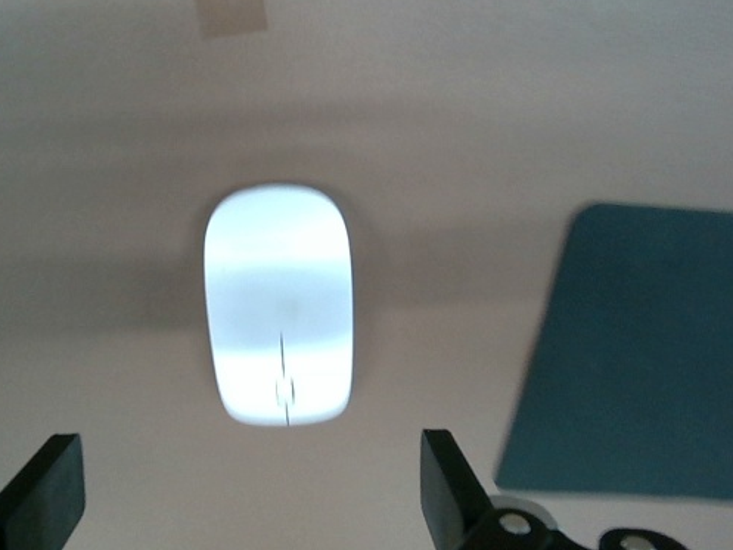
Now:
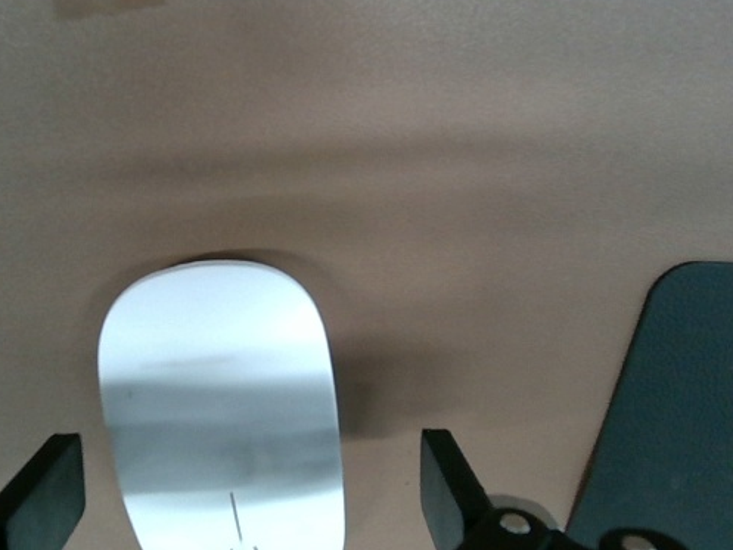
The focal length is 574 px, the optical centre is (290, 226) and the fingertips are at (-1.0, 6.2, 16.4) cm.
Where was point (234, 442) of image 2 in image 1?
[286, 300]
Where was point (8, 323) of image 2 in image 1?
[143, 225]
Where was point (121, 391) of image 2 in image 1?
[218, 267]
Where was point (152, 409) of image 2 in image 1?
[236, 278]
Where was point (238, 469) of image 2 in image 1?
[287, 321]
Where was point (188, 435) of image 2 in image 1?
[257, 298]
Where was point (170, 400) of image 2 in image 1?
[248, 274]
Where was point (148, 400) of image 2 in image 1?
[234, 273]
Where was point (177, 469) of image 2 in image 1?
[250, 320]
